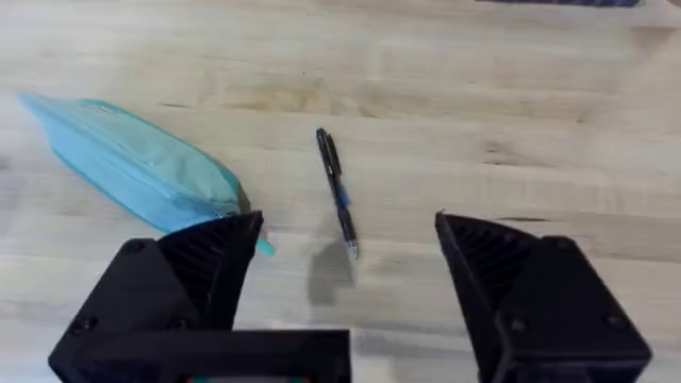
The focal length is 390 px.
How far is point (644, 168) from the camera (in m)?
0.416
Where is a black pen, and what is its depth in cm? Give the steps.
Location: (337, 192)
Opposite edges: (322, 128), (357, 257)
Size in pixels = sqrt((357 - 322)^2 + (257 - 128)^2) = 134 px
Actual size ≈ 14.5 cm
Depth = focal length * actual size / size in pixels = 390 * 14.5 / 134 = 42.2 cm
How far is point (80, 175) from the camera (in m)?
0.415
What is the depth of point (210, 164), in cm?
39.3
